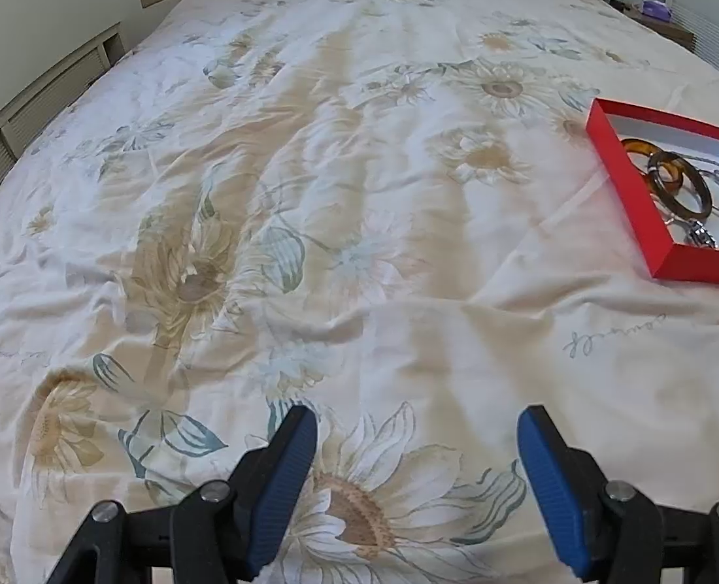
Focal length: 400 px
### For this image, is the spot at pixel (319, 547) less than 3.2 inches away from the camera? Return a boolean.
False

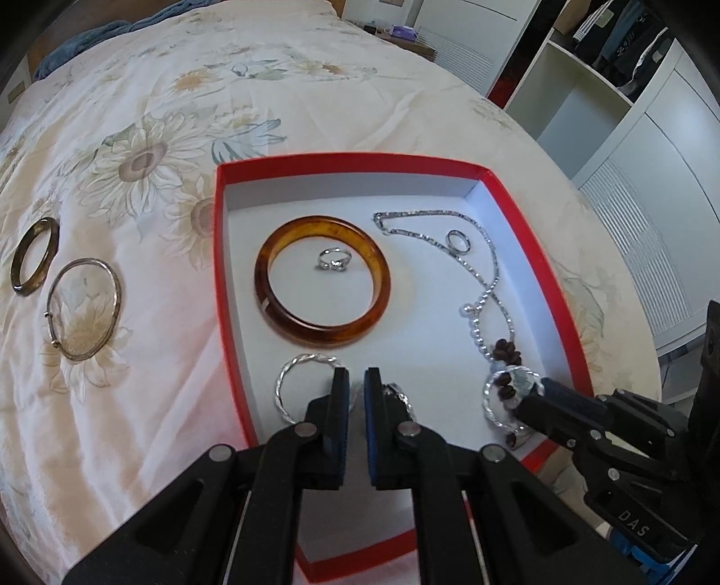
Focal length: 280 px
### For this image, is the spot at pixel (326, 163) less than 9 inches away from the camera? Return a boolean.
True

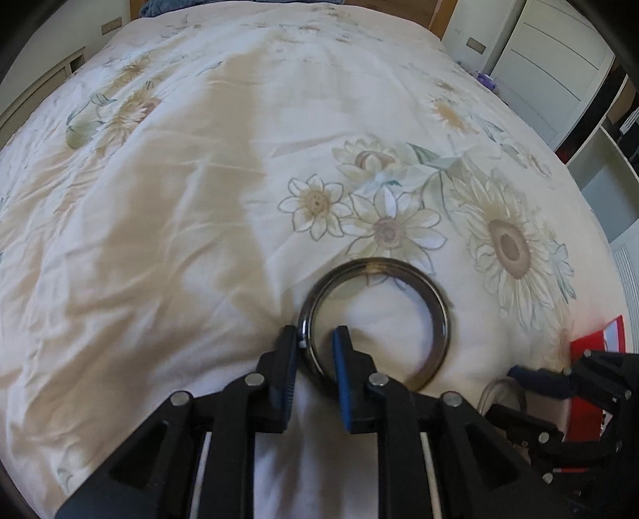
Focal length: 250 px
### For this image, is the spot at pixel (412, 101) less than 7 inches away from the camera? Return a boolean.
False

